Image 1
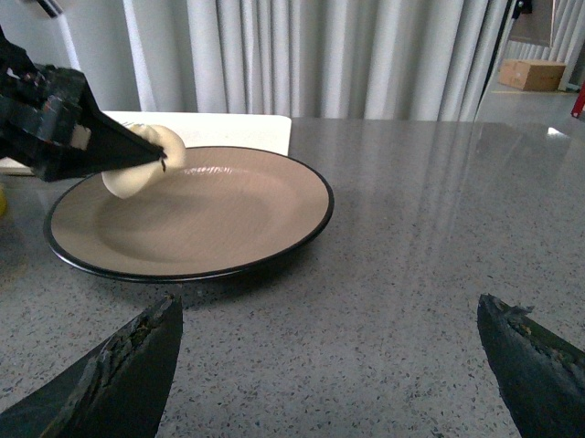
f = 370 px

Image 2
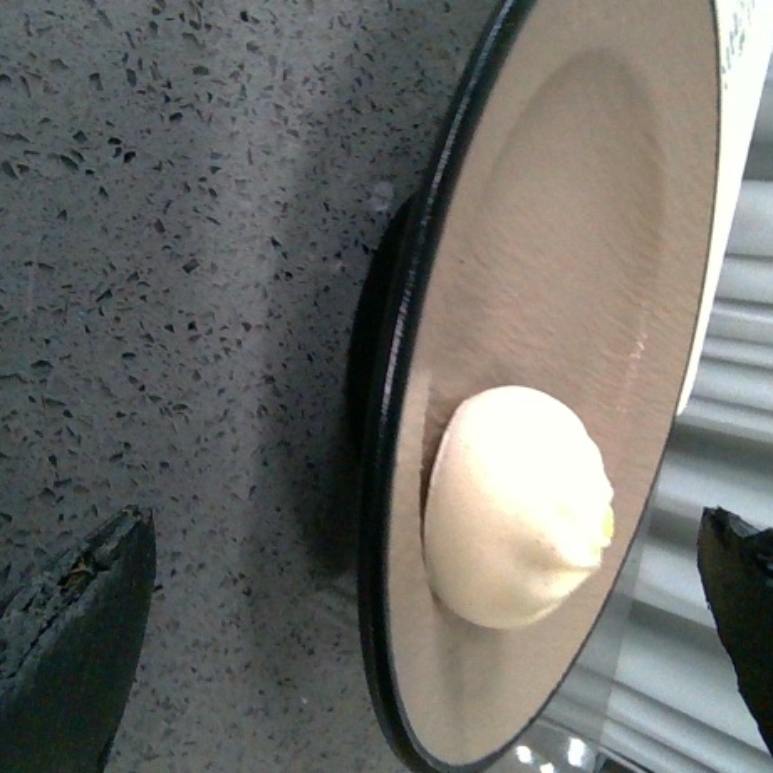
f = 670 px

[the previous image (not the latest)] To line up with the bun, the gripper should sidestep left.
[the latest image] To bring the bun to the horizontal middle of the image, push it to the left.
